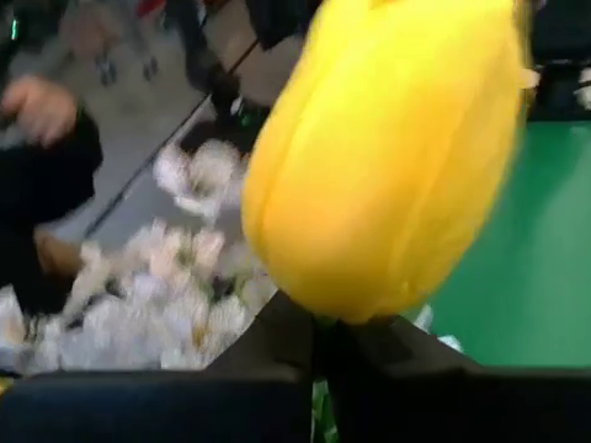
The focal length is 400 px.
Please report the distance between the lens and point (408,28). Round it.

Roughly 7 cm

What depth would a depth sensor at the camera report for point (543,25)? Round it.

Roughly 58 cm

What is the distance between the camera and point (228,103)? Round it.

Roughly 86 cm

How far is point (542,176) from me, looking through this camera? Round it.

Roughly 60 cm

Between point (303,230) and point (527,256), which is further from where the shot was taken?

Point (527,256)

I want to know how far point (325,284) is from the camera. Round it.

Roughly 7 cm

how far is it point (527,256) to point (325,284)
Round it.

Roughly 52 cm

